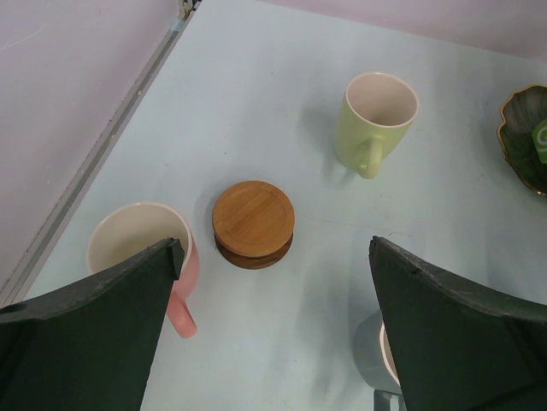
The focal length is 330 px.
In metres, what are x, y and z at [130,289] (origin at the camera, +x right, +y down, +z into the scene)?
(-0.046, 0.026, 0.104)

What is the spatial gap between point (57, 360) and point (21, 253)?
1.331ft

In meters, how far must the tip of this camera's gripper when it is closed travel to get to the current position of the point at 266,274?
0.223

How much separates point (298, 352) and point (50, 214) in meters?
0.345

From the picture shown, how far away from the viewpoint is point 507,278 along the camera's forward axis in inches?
14.96

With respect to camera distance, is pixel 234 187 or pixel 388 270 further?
pixel 234 187

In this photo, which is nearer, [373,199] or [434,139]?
[373,199]

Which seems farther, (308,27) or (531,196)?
(308,27)

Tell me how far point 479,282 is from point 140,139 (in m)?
0.449

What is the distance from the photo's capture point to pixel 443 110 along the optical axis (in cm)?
49.7

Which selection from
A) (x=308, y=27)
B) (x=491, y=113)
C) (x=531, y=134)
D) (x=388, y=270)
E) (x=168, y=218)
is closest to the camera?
(x=388, y=270)

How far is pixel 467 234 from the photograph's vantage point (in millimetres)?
403

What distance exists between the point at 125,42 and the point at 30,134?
20.9 cm

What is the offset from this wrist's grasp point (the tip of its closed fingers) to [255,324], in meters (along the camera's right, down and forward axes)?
(-0.020, 0.101, 0.192)

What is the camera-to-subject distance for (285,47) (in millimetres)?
539

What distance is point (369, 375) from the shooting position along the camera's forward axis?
0.289 m

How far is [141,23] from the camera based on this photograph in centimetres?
51.6

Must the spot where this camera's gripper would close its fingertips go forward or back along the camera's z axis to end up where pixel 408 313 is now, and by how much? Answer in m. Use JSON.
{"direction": "back", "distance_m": 0.042}

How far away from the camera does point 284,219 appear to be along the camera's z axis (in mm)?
365

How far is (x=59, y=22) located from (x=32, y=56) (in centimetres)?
5.5

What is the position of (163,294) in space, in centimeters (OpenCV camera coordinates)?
(-4.6, 3.5, 13.5)

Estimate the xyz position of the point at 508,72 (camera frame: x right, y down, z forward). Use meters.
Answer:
(0.383, -0.224, 0.545)

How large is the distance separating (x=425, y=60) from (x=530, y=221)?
0.984 feet

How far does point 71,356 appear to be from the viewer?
2.93 inches

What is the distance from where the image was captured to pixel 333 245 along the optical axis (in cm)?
38.6

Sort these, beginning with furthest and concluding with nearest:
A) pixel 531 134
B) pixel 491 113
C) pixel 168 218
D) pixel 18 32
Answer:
pixel 491 113
pixel 531 134
pixel 18 32
pixel 168 218

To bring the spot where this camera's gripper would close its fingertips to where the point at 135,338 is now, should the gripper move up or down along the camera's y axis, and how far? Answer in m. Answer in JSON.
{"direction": "down", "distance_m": 0.025}
